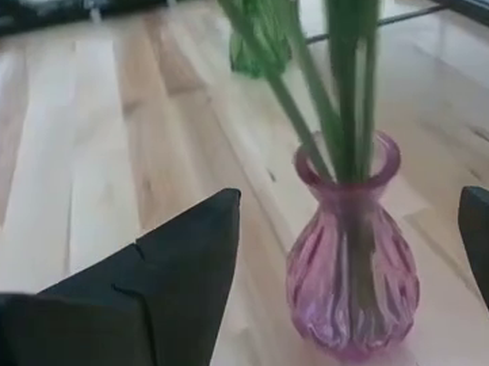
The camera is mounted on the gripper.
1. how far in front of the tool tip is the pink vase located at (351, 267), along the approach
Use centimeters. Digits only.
4.1
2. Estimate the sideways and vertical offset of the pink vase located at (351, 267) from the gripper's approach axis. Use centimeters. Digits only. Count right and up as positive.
0.5, -5.2
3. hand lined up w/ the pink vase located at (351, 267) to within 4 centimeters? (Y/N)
N
